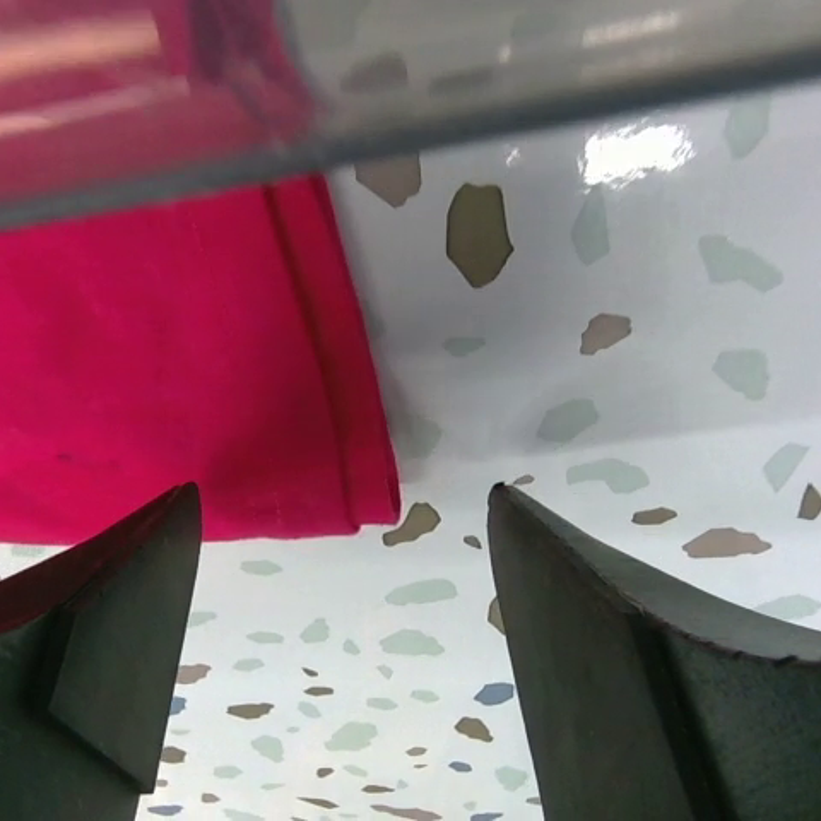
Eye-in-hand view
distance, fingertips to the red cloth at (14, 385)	8 centimeters.
